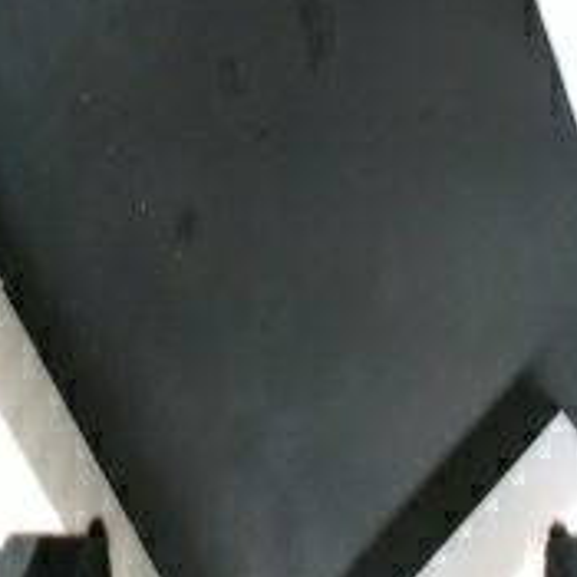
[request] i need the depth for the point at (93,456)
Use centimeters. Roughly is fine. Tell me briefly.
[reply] Relative to the camera, the point at (93,456) sits at a depth of 20cm.
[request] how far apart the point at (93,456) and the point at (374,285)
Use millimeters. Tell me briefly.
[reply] The point at (374,285) lies at a distance from the point at (93,456) of about 112mm.
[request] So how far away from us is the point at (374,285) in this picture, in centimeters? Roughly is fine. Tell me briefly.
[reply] The distance between the lens and the point at (374,285) is 19cm.
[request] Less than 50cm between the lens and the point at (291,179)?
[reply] yes
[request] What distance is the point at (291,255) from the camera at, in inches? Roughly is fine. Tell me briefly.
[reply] In this image, the depth of the point at (291,255) is roughly 7in.
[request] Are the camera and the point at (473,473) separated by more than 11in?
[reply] no
